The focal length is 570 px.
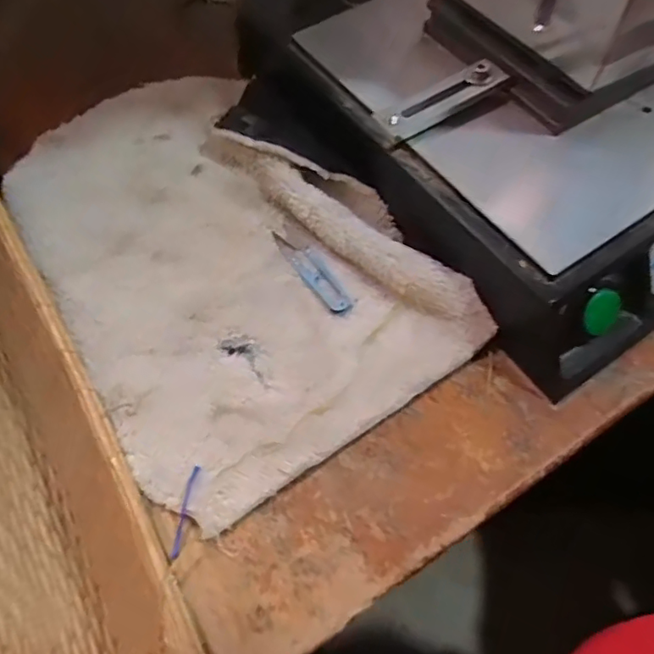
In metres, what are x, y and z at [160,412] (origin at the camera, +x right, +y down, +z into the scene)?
(-0.122, 0.062, 0.425)

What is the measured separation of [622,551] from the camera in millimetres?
762

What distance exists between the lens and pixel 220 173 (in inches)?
21.27

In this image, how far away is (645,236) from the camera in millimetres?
413

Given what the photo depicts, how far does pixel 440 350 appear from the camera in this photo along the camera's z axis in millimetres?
449

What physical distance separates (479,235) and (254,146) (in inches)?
8.87

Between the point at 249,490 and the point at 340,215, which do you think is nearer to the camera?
the point at 249,490

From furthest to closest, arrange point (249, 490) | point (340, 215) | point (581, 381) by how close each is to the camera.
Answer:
point (340, 215) > point (581, 381) > point (249, 490)

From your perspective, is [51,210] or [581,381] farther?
[51,210]

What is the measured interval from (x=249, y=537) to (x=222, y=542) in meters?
0.018

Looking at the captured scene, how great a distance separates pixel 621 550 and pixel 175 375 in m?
0.628

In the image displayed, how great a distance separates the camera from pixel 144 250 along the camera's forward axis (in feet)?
1.648

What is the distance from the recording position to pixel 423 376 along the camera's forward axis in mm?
444

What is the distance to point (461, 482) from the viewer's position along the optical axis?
0.409 m

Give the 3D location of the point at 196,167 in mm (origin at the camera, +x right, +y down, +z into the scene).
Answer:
(-128, -156, 545)

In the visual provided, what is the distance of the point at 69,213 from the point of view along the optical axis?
1.705 ft

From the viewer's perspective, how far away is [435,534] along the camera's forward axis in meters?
0.395

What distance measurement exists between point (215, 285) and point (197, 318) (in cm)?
3.4

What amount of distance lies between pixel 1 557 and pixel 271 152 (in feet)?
1.465

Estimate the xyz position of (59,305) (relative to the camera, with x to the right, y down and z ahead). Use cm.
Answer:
(-22.2, -1.9, 47.2)

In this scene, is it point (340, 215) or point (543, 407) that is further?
point (340, 215)

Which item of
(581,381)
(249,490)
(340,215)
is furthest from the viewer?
(340,215)

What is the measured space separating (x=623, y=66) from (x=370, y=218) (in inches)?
8.77
